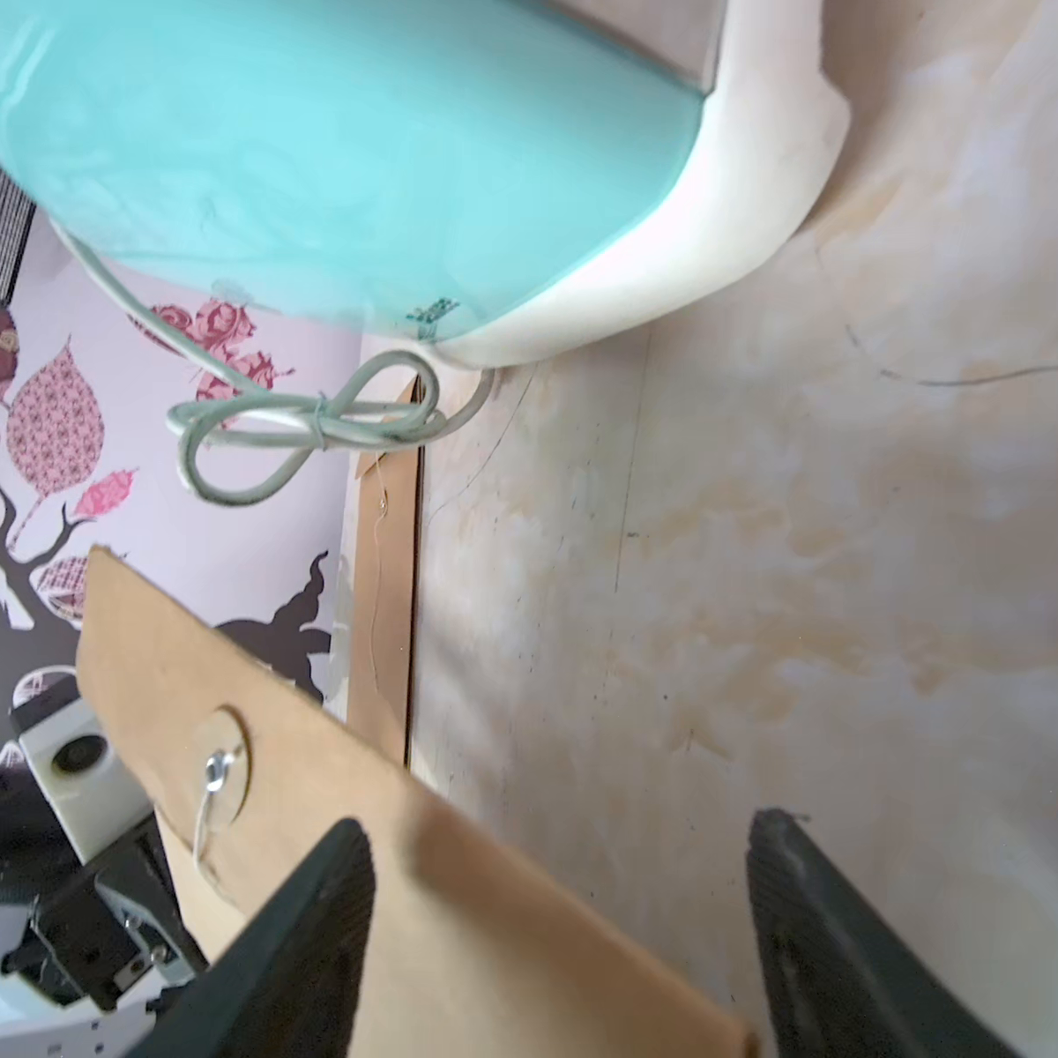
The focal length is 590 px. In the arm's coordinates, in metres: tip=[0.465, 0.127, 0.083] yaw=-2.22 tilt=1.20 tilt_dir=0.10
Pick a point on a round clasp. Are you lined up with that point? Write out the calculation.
Round clasp: at (221, 760)
Spot straight below the gripper: (836, 810)
Gap right in the picture ≈ -0.100 m
Gap up in the picture ≈ 0.006 m
Picture right, in the arm's axes = (cos(yaw), sin(yaw)) = (cos(-2.22), sin(-2.22)) = (-0.605, -0.797)
Picture up, in the arm's axes = (-sin(yaw), cos(yaw)) = (0.797, -0.605)
Move = gap right × picture right + gap up × picture up = -0.100 × (-0.605, -0.797) + 0.006 × (0.797, -0.605) = (0.065, 0.076) m
New position = tip + move = (0.465, 0.127) + (0.065, 0.076) = (0.530, 0.203) m
Length of the move = √(0.065² + 0.076²) = 0.100 m
Lined up (within 0.02 m)? 0.100 ≥ 0.02, so no
